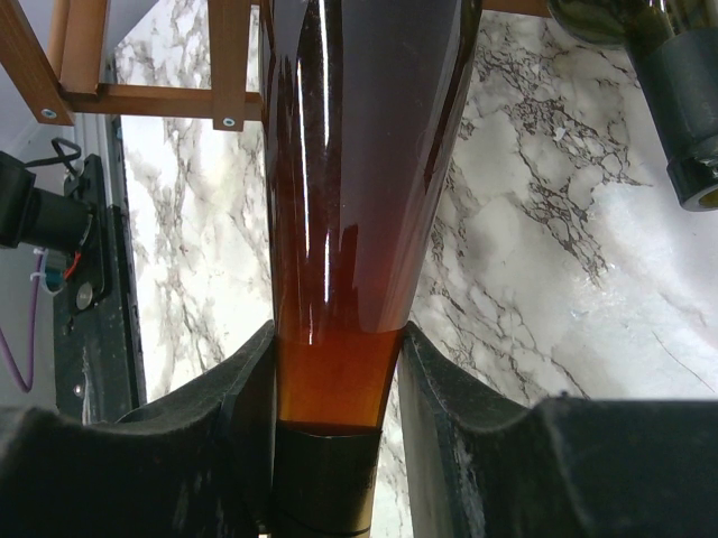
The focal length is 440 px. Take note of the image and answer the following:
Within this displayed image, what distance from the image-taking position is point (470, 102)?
294 millimetres

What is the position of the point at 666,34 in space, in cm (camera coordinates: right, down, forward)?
(10.9, -8.5, 15.5)

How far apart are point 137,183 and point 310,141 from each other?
455 mm

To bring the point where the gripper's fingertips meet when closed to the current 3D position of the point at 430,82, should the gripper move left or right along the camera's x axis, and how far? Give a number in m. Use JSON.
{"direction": "right", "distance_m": 0.023}

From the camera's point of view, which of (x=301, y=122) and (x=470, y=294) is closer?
(x=301, y=122)

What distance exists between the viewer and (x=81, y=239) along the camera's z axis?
19.56 inches

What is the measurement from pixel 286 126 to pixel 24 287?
0.64 metres

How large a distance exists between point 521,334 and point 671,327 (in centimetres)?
7.1

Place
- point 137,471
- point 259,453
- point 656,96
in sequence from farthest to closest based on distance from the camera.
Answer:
point 656,96 > point 259,453 > point 137,471

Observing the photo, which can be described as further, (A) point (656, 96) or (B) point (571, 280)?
(B) point (571, 280)

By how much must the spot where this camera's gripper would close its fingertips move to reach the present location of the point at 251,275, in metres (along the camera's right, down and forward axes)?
(-0.086, -0.017, 0.217)

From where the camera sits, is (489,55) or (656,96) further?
(489,55)

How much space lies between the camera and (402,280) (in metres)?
0.12

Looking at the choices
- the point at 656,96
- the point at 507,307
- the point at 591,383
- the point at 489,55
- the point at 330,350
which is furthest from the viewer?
the point at 489,55

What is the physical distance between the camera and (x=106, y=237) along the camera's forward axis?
1.623 feet

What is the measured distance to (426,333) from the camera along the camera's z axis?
27.5 cm

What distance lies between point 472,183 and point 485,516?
0.831ft

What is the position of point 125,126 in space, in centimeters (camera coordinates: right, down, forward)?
(-29.1, -18.0, 53.5)

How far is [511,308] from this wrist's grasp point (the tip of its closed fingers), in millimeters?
137

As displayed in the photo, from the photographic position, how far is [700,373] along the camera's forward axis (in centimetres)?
20.1

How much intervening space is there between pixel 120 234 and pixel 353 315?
466mm

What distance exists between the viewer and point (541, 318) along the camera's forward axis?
24.2cm

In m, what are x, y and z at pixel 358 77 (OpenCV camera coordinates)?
(-0.001, -0.049, 0.110)

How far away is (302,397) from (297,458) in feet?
0.05

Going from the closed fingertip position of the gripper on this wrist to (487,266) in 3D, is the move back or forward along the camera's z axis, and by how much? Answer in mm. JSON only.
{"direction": "forward", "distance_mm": 115}

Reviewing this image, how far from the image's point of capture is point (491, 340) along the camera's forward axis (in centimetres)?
25.4

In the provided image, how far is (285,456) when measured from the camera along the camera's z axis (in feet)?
0.39
